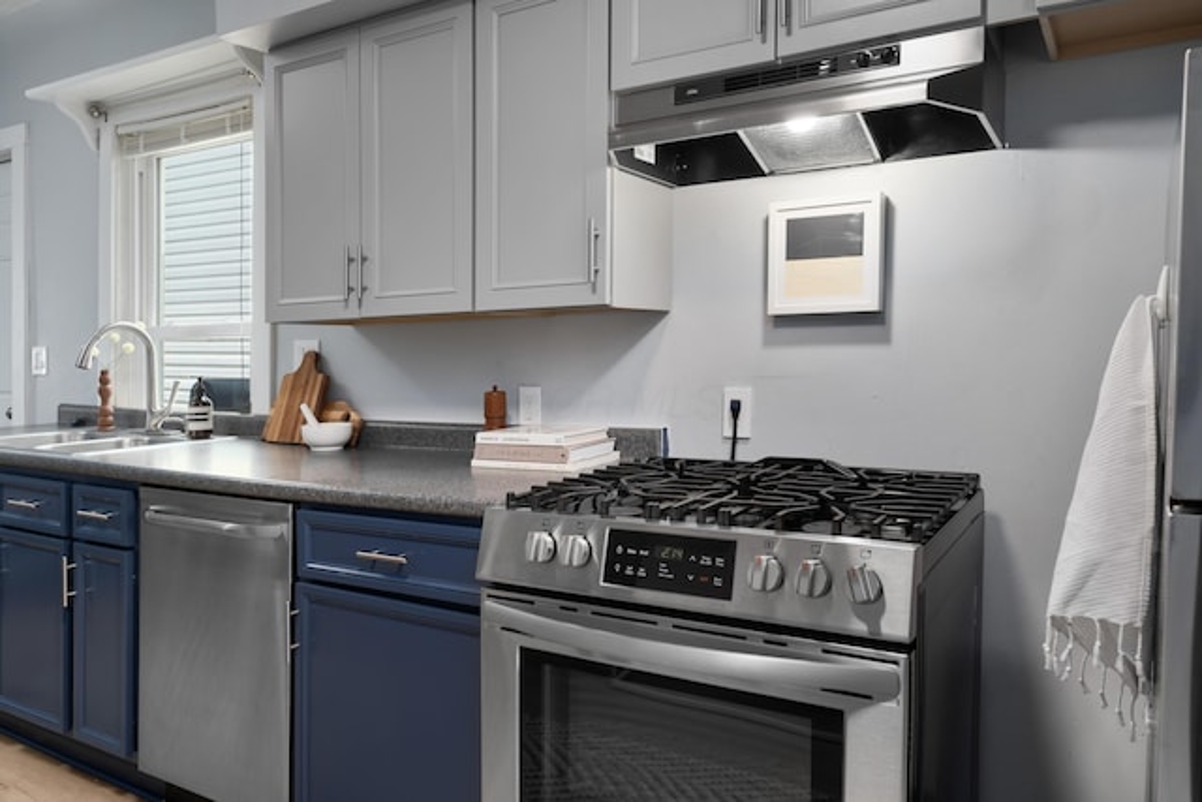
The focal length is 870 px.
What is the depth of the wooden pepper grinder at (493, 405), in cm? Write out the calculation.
Endpoints: (494, 384), (494, 430)
True span ≈ 12.6 cm
Span in the image = 430 - 384 = 46 px
Depth = focal length * true span / span in the image = 870 * 12.6 / 46 = 238.3 cm
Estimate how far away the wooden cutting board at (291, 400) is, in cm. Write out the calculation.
Endpoints: (317, 352), (281, 444)
True span ≈ 32.2 cm
Span in the image = sqrt((317 - 281)^2 + (444 - 352)^2) = 99 px
Depth = focal length * true span / span in the image = 870 * 32.2 / 99 = 283.0 cm
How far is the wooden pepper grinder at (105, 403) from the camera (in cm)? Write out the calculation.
Endpoints: (106, 368), (105, 431)
True span ≈ 23.7 cm
Span in the image = sqrt((106 - 105)^2 + (431 - 368)^2) = 63 px
Depth = focal length * true span / span in the image = 870 * 23.7 / 63 = 327.3 cm
